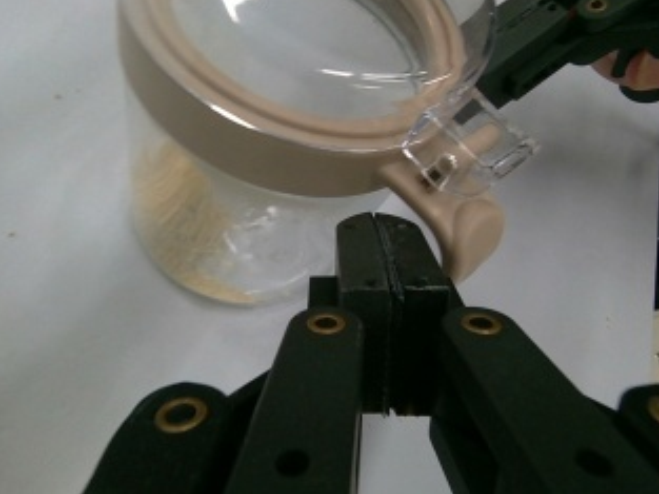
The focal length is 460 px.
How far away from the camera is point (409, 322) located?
0.080m

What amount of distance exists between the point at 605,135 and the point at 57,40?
300 mm

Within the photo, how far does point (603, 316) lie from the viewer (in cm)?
21.9

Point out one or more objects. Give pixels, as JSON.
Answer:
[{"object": "clear lid", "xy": [304, 47]}]

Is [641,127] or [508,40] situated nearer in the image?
[508,40]

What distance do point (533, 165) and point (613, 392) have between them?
0.121 m

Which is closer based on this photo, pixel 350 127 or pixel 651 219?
pixel 350 127

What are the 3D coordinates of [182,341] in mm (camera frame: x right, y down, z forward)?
(-49, 31, 151)

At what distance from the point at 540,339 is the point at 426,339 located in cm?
14.4

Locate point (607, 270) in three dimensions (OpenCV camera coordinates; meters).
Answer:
(0.143, 0.012, 0.234)

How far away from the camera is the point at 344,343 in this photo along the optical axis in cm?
6.7

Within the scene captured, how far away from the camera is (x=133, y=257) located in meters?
0.158

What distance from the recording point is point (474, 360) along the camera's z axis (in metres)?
0.063

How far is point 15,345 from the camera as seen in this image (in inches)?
5.30

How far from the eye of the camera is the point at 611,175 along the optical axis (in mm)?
269

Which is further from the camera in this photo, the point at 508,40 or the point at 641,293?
the point at 641,293

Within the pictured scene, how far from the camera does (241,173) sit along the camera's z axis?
9.7cm

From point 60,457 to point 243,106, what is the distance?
0.363 ft
